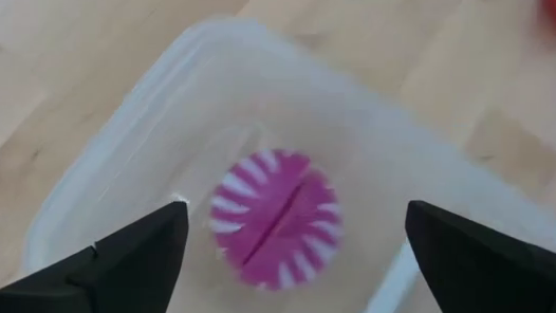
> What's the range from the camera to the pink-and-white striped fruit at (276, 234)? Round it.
approximately 5 in
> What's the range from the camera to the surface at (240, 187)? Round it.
approximately 5 in
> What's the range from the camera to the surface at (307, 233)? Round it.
approximately 5 in
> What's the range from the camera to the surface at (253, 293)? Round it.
approximately 6 in
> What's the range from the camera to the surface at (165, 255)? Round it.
approximately 3 in
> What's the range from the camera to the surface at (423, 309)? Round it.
approximately 7 in
